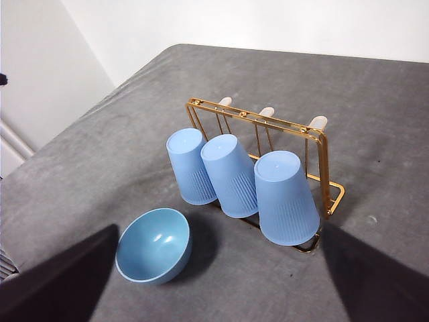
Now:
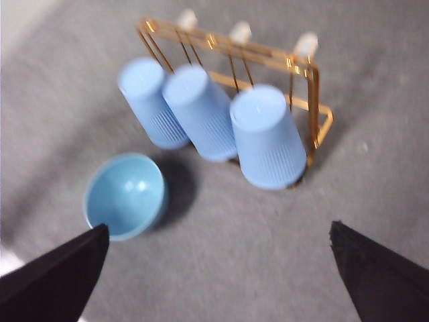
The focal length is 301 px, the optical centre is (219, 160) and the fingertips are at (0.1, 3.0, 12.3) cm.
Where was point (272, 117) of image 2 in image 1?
[288, 172]
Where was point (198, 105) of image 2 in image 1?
[228, 163]
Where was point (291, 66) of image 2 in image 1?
[305, 133]
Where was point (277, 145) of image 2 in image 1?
[292, 199]
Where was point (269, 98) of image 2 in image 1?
[286, 158]
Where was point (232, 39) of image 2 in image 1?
[259, 115]
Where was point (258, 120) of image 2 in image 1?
[276, 174]
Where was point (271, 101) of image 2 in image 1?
[288, 160]
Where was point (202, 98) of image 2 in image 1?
[232, 157]
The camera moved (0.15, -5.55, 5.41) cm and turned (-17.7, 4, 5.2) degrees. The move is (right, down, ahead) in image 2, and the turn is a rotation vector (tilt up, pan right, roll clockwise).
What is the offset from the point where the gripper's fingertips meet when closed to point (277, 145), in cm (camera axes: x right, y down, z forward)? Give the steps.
Same point in image 1: (292, 199)
Lens distortion: small
Corrected for the turn = (292, 199) rotated by (17.7, -4, -5.2) degrees = (270, 100)
Parallax in y = 100 − 145 = -45 px
Pixels from centre = 100 − 160 = -60 px
Depth = (focal length × move down − pixels from centre × move ahead) / parallax = (301 × (-5.55) − (-60) × 5.41) / (-45) = (-1670.55 − (-324.6)) / (-45) = -1345.95 / (-45) = 29.9 cm
Right of the camera = (x − centre x) × depth / focal length = (277 − 219) × 29.9 / 301 = 5.8 cm
Down from the camera = (y − centre y) × depth / focal length = (145 − 160) × 29.9 / 301 = -1.5 cm
From the fingertips = (right, down, depth) − fingertips = (5.8, -1.5, 29.9) − (0.1, 3.0, 12.3) = (5.7, -4.5, 17.6) cm
Is that point where the fingertips would close? no
